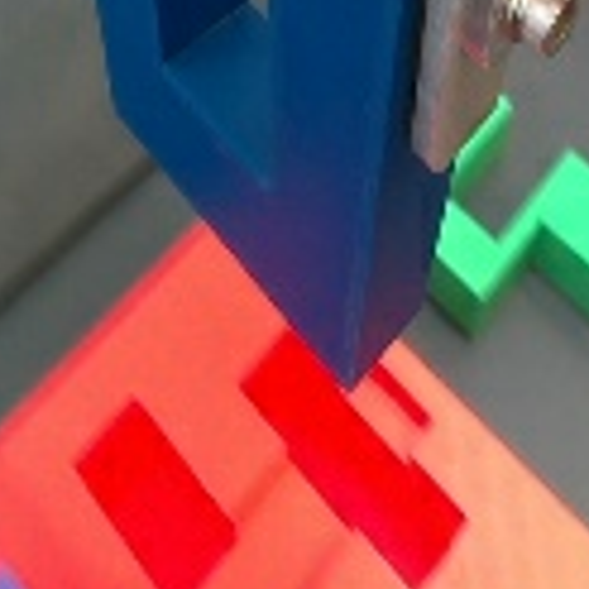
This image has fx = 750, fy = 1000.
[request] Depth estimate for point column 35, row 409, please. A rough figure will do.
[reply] Roughly 0.34 metres
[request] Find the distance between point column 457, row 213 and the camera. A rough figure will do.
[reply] Roughly 0.41 metres
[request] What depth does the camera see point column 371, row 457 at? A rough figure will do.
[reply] Roughly 0.34 metres
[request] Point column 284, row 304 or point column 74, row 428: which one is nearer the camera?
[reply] Point column 284, row 304
